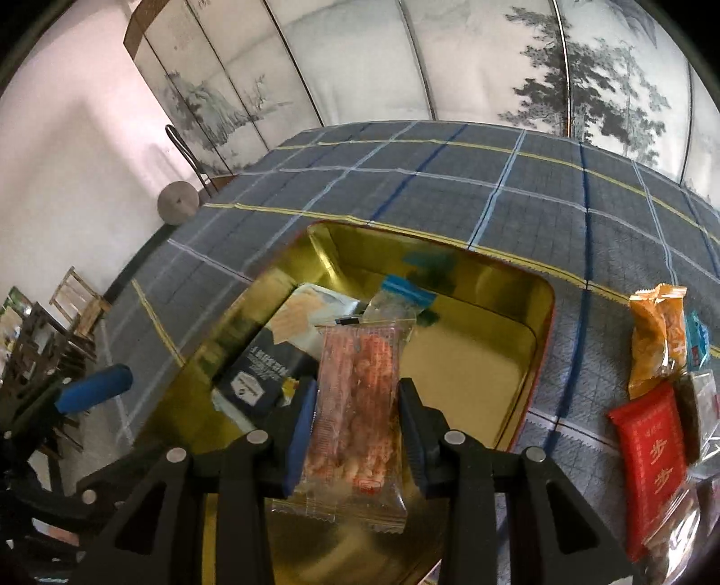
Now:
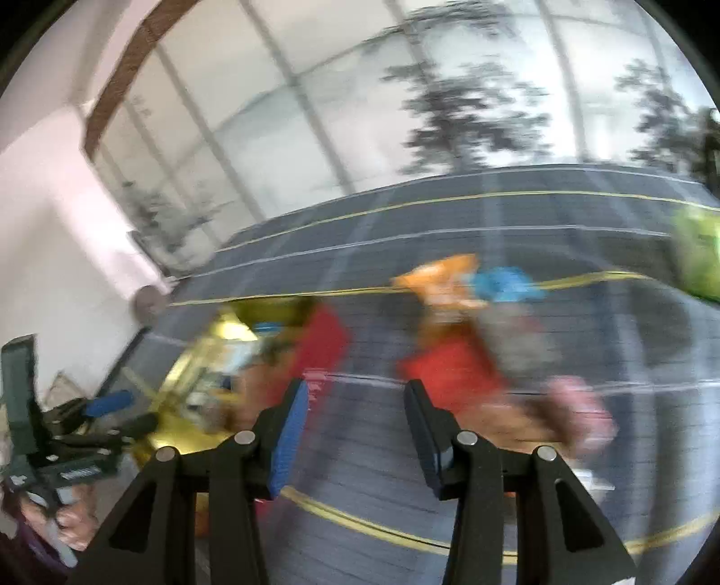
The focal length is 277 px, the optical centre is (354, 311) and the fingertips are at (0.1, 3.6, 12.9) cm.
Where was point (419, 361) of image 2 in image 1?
[631, 417]
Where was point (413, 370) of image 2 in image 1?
[624, 428]
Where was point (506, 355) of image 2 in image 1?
[702, 440]
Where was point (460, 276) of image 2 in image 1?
[681, 315]
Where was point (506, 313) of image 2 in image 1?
[706, 385]
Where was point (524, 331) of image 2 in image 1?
[714, 413]
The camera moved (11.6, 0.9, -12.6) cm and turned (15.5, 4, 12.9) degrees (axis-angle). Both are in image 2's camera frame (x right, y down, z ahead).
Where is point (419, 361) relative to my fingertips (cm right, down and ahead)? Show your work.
In image 1: (631, 417)
Lens distortion: too large to triangulate
Depth ≈ 20.4 cm
Right of the camera ≈ 4.9 cm
Down from the camera ≈ 3.8 cm
Offset = (right, down, depth) - fingertips = (4.9, 3.8, 20.4) - (0.1, 3.6, 12.9) = (4.8, 0.2, 7.5) cm
Is that point where the fingertips would close? no
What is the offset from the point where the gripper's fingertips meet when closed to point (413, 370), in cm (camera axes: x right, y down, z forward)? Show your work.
In image 1: (624, 428)
Lens distortion: too large to triangulate
Depth ≈ 20.0 cm
Right of the camera ≈ 4.4 cm
Down from the camera ≈ 4.4 cm
Offset = (right, down, depth) - fingertips = (4.4, 4.4, 20.0) - (0.1, 3.6, 12.9) = (4.3, 0.8, 7.1) cm
Is that point where the fingertips would close? no
